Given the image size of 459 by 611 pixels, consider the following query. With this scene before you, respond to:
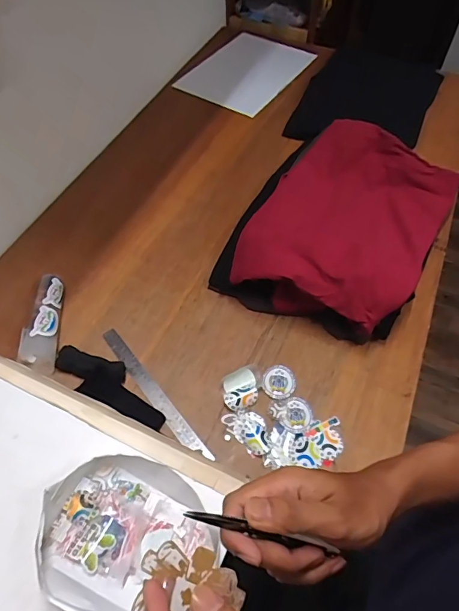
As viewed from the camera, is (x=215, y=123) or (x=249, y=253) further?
(x=215, y=123)

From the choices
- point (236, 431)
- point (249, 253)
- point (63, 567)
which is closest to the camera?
point (63, 567)

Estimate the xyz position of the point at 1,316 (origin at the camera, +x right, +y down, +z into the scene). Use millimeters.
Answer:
(-476, 23, 902)

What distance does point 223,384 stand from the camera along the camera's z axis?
780mm

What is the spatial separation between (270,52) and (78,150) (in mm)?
755

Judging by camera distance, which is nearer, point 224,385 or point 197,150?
point 224,385

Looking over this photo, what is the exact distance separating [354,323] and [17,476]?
1.859 feet

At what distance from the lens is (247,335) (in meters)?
0.84

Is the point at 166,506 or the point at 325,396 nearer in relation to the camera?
the point at 166,506

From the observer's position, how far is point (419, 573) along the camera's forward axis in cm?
39.1

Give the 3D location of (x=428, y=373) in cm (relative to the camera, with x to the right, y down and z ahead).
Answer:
(77.4, 26.3, 168.1)

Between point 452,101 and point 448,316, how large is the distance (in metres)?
0.86

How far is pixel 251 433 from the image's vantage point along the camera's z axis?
730 millimetres

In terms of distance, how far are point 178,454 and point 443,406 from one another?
1.37 m

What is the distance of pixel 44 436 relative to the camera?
0.56 meters

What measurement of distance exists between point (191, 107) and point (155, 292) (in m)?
0.63

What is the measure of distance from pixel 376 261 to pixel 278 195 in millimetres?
273

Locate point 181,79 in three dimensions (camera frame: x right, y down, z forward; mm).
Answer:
(-165, -782, 1494)

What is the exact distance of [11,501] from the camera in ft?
1.70

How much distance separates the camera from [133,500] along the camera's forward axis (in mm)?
515

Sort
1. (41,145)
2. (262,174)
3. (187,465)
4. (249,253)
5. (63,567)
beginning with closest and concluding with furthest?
(63,567)
(187,465)
(249,253)
(41,145)
(262,174)

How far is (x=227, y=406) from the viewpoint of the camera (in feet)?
2.48

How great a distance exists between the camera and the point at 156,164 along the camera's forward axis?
3.613 feet
